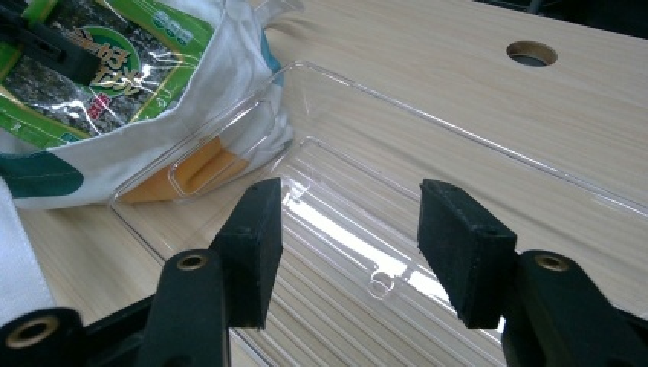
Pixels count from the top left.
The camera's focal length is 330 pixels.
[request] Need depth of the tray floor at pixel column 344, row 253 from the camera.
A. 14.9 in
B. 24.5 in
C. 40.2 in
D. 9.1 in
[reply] D. 9.1 in
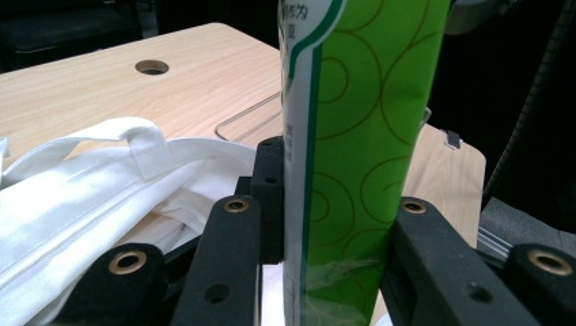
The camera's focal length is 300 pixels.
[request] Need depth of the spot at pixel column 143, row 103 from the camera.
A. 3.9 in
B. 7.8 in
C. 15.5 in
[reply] C. 15.5 in
